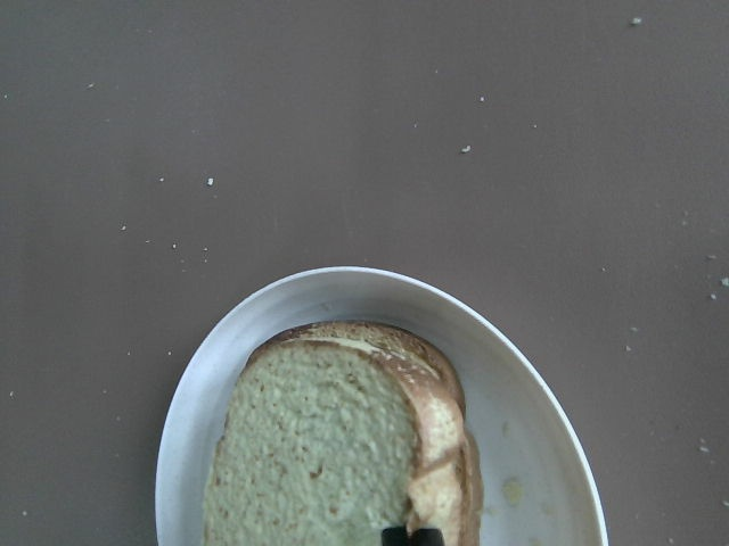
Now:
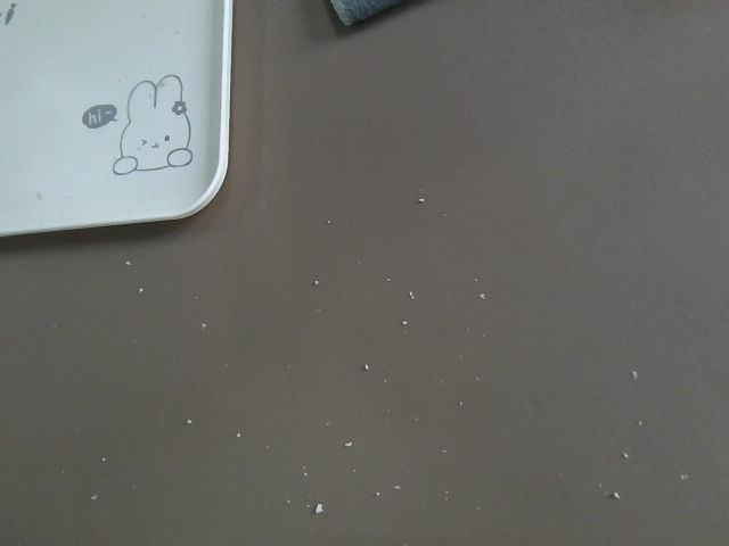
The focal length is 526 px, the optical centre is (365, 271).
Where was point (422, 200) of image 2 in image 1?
out of view
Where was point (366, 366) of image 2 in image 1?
out of view
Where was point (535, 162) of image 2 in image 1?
out of view
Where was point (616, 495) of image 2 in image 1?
out of view
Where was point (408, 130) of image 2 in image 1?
out of view
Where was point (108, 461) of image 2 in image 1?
[495, 103]
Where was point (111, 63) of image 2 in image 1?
out of view
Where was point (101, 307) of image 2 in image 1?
out of view
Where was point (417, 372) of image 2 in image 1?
out of view
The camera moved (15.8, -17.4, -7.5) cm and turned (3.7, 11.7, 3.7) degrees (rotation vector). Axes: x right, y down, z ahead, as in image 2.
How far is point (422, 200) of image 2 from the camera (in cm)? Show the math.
Same point in image 1: out of view, so can't triangulate
Depth by eye ≈ 28.1 cm
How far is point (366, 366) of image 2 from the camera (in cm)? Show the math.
Same point in image 1: out of view, so can't triangulate
Depth by eye ≈ 27.7 cm
